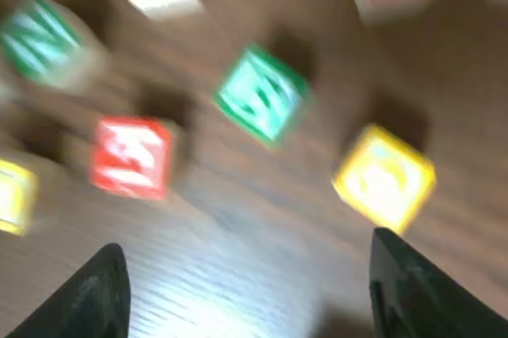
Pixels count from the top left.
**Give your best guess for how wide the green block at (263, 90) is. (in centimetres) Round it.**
3 cm

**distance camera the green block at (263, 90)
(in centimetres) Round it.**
19 cm

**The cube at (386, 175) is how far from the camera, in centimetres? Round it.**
18 cm

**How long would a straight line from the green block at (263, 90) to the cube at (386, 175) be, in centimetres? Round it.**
6 cm

